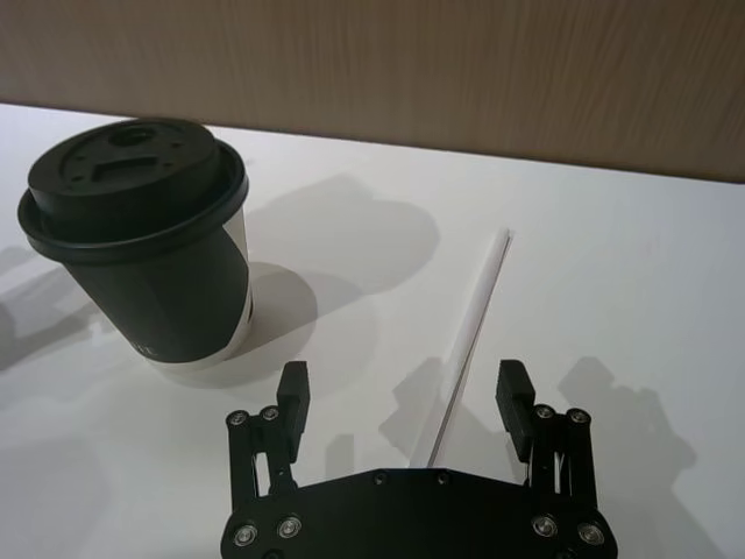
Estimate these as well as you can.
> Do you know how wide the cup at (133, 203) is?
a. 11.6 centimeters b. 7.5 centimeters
a
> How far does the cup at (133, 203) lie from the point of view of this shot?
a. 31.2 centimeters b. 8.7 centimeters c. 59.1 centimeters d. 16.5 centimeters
d
